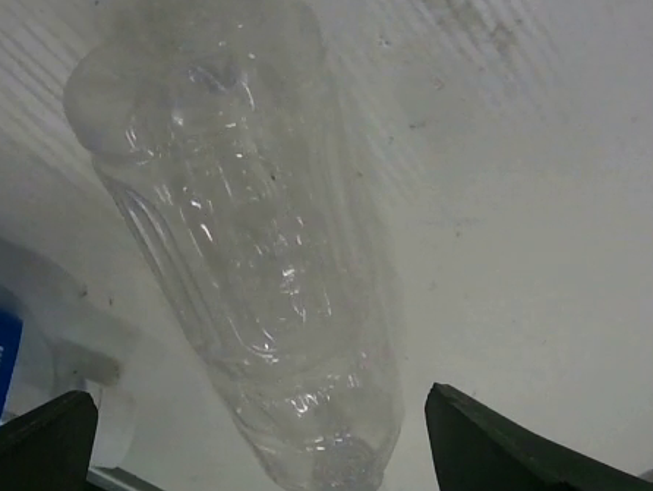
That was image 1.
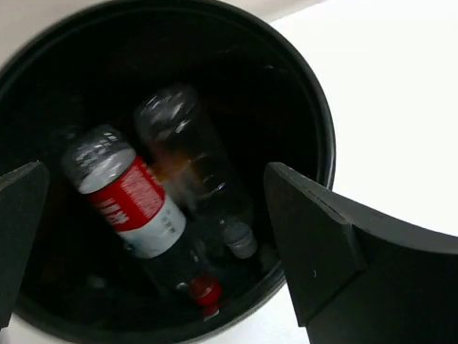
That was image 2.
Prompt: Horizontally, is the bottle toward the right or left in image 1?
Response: Left.

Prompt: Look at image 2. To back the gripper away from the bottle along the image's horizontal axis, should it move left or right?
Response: Right.

